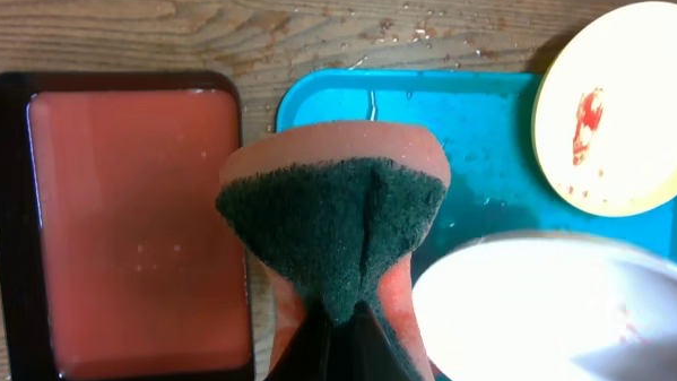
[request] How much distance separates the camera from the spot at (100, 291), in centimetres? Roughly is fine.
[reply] 32 centimetres from the camera.
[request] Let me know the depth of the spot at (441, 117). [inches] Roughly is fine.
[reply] It's about 13 inches away.
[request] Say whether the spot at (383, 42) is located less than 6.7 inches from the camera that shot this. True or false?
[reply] false
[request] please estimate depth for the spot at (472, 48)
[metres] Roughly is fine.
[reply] About 0.34 metres.
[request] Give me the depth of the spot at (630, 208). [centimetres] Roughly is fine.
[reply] 35 centimetres or so.
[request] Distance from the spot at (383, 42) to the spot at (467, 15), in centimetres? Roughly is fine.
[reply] Just about 8 centimetres.
